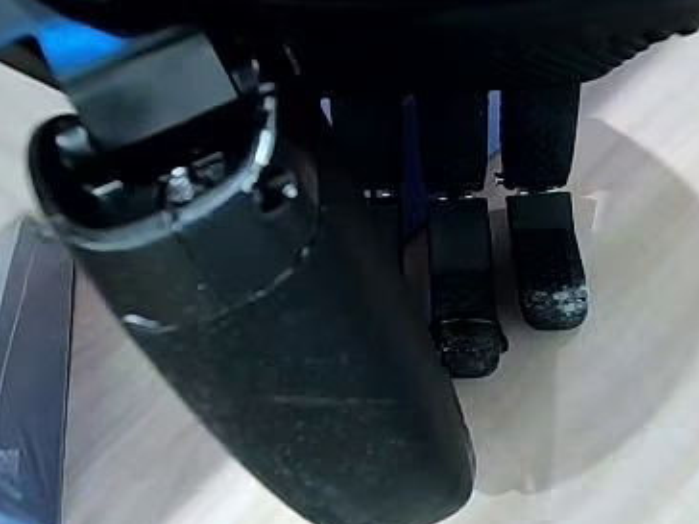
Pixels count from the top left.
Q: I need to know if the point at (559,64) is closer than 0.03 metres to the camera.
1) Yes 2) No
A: 2) No
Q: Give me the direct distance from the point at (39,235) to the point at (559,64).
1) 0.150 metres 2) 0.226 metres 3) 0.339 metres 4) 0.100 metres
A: 3) 0.339 metres
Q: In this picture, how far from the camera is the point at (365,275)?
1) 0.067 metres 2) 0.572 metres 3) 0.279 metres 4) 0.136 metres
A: 1) 0.067 metres
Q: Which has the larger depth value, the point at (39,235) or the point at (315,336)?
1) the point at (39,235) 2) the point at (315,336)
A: 1) the point at (39,235)
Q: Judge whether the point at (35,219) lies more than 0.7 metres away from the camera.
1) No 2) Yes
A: 1) No
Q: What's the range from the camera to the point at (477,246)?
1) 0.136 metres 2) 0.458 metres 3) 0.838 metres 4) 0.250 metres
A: 1) 0.136 metres
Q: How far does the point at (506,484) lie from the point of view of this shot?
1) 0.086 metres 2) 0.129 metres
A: 2) 0.129 metres
